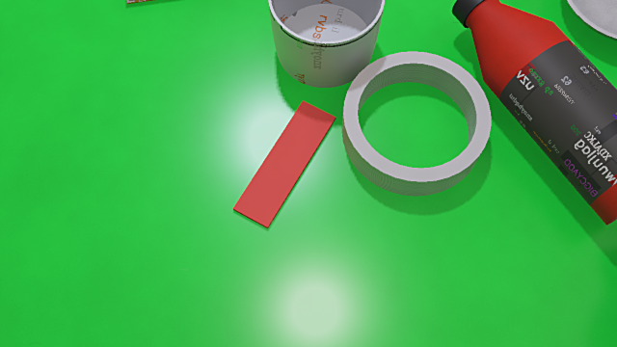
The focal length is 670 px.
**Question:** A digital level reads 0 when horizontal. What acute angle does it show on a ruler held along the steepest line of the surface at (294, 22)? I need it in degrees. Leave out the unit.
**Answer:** 0

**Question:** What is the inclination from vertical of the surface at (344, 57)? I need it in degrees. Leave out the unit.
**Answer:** 1

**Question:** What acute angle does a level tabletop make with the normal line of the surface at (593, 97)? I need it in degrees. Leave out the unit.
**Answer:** 87

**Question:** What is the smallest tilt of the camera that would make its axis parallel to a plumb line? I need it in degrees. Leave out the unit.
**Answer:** 23

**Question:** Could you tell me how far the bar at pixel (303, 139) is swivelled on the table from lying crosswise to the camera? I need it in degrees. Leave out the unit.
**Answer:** 61

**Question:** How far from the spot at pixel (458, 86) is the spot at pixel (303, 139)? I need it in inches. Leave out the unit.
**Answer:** 4.3

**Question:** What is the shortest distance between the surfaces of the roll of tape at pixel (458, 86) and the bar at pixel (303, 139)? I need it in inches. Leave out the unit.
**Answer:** 0.2

